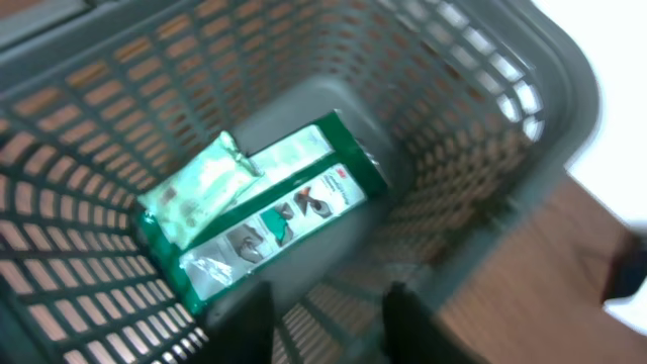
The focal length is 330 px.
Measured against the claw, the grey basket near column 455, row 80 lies right.
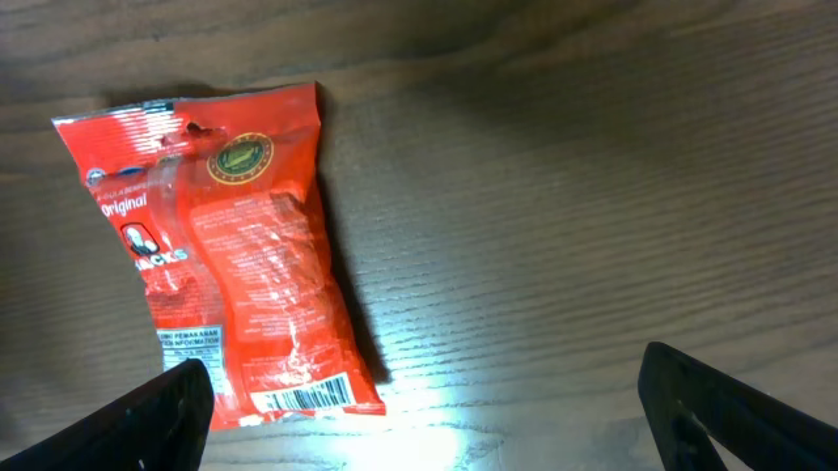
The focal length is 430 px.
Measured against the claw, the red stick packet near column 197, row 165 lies left.
